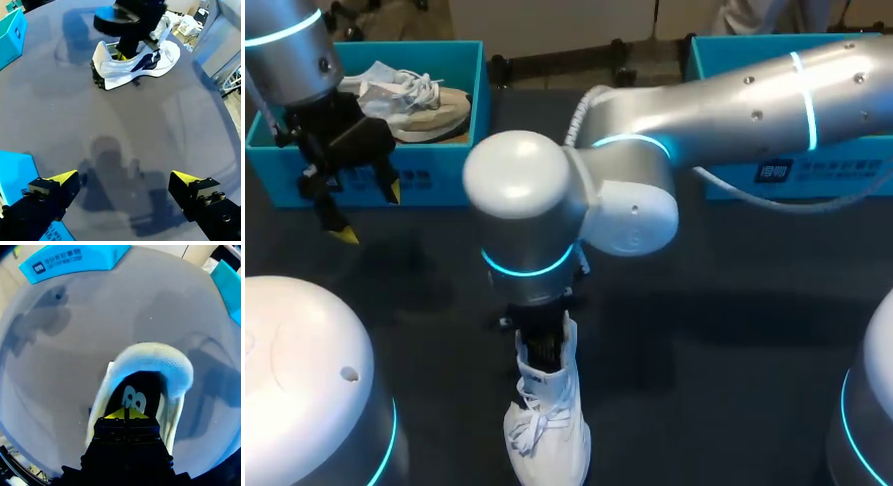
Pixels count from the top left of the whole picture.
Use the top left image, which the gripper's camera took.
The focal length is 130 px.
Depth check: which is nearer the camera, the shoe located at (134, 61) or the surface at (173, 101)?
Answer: shoe located at (134, 61)
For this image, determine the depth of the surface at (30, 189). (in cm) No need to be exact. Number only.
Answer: 6
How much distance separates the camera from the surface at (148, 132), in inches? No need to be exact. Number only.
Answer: 12
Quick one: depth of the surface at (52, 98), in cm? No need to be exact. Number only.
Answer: 31
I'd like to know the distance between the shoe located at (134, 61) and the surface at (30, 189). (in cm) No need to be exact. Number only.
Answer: 29
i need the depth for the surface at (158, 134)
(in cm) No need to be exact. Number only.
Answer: 31
